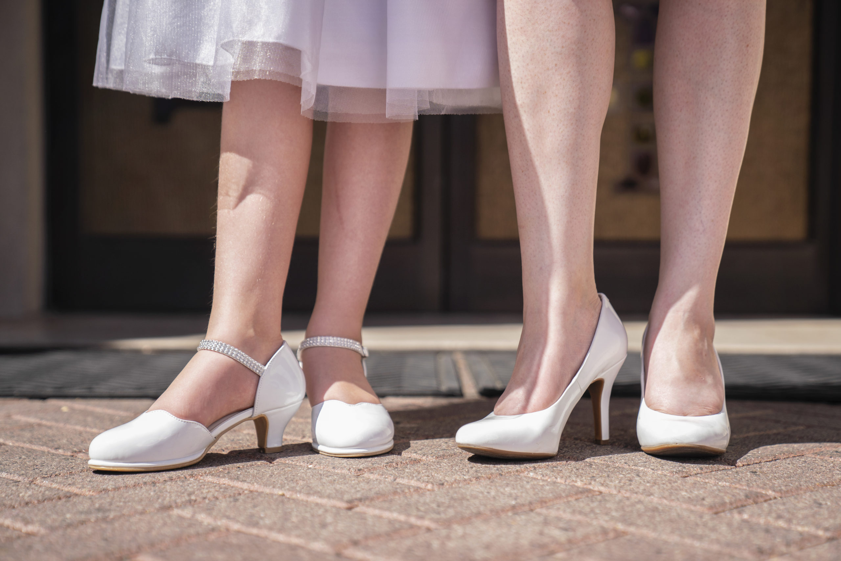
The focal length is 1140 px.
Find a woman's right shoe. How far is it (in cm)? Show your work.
Location: (193, 435)
Edge pixels: (91, 466), (303, 380)
Size in the image = √((303 − 91)² + (466 − 380)²) = 229 px
Physical size ≈ 22.5 cm
Depth = focal length × physical size / size in the image = 1140 × 22.5 / 229 = 112.0 cm
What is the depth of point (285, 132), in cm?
120.1
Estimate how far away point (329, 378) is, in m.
1.229
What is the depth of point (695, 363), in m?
1.194
